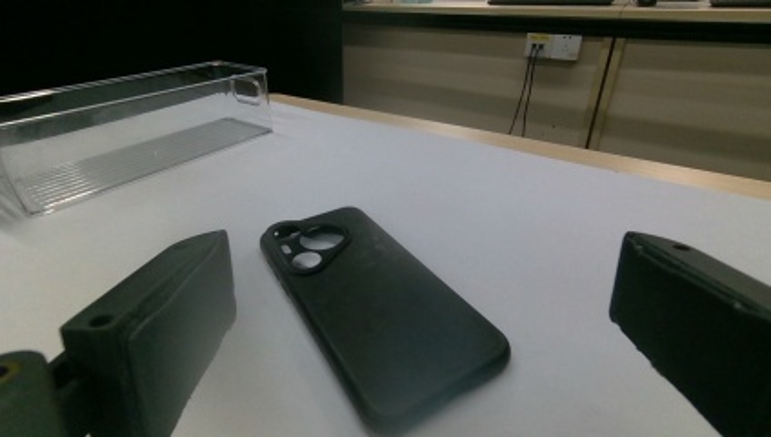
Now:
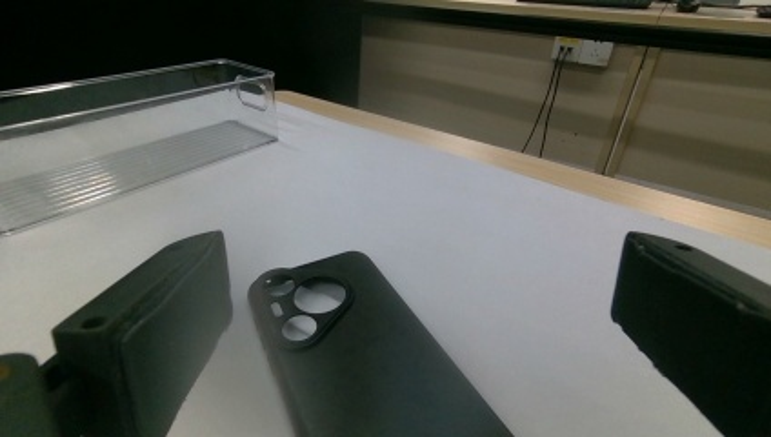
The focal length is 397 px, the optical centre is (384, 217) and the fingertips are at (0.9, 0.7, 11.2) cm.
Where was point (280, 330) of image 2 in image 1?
[291, 261]
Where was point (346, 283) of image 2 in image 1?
[344, 228]
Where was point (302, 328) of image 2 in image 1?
[309, 259]
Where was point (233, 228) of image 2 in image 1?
[238, 205]
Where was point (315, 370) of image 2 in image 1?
[322, 287]
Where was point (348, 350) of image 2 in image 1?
[349, 275]
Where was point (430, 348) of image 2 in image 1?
[422, 273]
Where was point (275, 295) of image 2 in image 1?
[284, 240]
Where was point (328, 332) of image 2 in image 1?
[330, 262]
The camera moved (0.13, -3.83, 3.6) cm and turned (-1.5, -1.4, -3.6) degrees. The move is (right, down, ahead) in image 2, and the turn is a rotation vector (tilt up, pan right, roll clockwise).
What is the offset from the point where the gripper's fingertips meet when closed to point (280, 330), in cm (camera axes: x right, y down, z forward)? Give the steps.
Same point in image 1: (291, 261)
Lens distortion: small
With the camera's turn undone = (291, 261) rotated by (1.5, 1.4, 3.6) degrees = (299, 245)
Shift in y = 245 − 330 = -85 px
Pixels from centre = 245 − 217 = 28 px
Depth = (focal length × move down − pixels from centre × move ahead) / shift = (397 × (-3.83) − 28 × 3.6) / (-85) = (-1520.51 − 100.8) / (-85) = -1621.31 / (-85) = 19.1 cm
Right of the camera = (x − centre x) × depth / focal length = (280 − 384) × 19.1 / 397 = -5.0 cm
Down from the camera = (y − centre y) × depth / focal length = (330 − 217) × 19.1 / 397 = 5.4 cm
Offset = (right, down, depth) − fingertips = (-5.0, 5.4, 19.1) − (0.9, 0.7, 11.2) = (-5.9, 4.7, 7.9) cm
Between the fingers? no
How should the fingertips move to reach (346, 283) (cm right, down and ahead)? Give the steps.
Same point in image 1: (344, 228)
Lens distortion: small
With the camera's turn undone = (344, 228) rotated by (1.5, 1.4, 3.6) degrees = (353, 215)
Shift in y = 215 − 283 = -68 px
Pixels from centre = 215 − 217 = -2 px
Depth = (focal length × move down − pixels from centre × move ahead) / shift = (397 × (-3.83) − (-2) × 3.6) / (-68) = (-1520.51 − (-7.2)) / (-68) = -1513.31 / (-68) = 22.3 cm
Right of the camera = (x − centre x) × depth / focal length = (346 − 384) × 22.3 / 397 = -2.1 cm
Down from the camera = (y − centre y) × depth / focal length = (283 − 217) × 22.3 / 397 = 3.7 cm
Offset = (right, down, depth) − fingertips = (-2.1, 3.7, 22.3) − (0.9, 0.7, 11.2) = (-3.0, 3.0, 11.1) cm
Between the fingers? no
